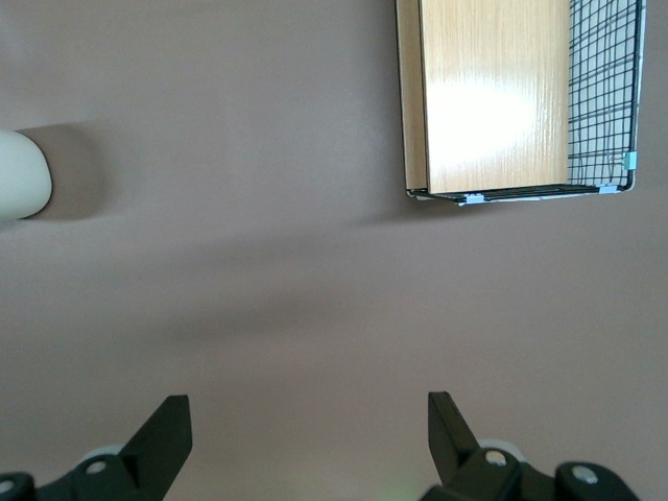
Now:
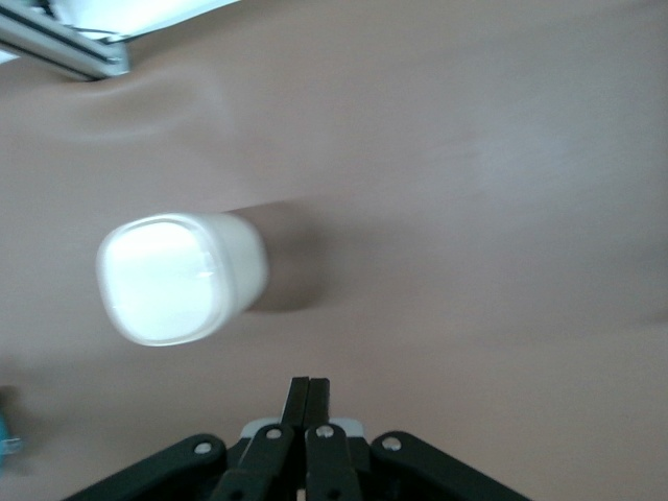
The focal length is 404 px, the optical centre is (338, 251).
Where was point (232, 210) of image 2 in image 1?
[18, 129]
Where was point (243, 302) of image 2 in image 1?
[12, 201]
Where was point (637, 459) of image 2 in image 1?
[343, 336]
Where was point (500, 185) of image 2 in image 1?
[240, 121]
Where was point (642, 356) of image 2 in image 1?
[345, 257]
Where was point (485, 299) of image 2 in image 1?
[232, 212]
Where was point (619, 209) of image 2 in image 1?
[326, 144]
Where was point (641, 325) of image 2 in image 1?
[344, 233]
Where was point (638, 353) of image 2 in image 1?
[342, 255]
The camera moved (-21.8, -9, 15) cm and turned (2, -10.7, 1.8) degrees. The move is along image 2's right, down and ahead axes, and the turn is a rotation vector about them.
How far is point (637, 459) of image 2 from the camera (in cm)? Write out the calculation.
Match in image 1: (343, 336)
Lens distortion: small
Corrected for the turn = (343, 336) rotated by (-2, 10.7, -1.8) degrees = (423, 351)
Parallax in x = 423 - 637 = -214 px
Pixels from centre = 423 - 338 = 85 px
Depth = (focal length × move right - pixels from centre × move ahead) / parallax = (404 × (-21.8) - 85 × 15) / (-214) = (-8807.2 - 1275) / (-214) = -10082.2 / (-214) = 47.1 cm
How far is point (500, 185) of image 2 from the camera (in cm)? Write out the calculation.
Match in image 1: (240, 121)
Lens distortion: small
Corrected for the turn = (240, 121) rotated by (-2, 10.7, -1.8) degrees = (314, 142)
Parallax in x = 314 - 500 = -186 px
Pixels from centre = 314 - 338 = -24 px
Depth = (focal length × move right - pixels from centre × move ahead) / parallax = (404 × (-21.8) - (-24) × 15) / (-186) = (-8807.2 - (-360)) / (-186) = -8447.2 / (-186) = 45.4 cm
